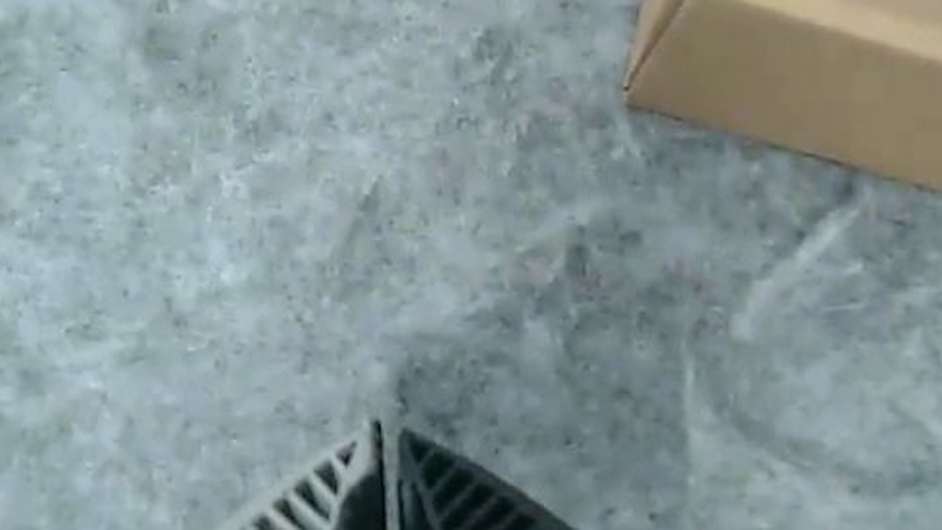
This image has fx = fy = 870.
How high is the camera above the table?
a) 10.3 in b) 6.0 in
b
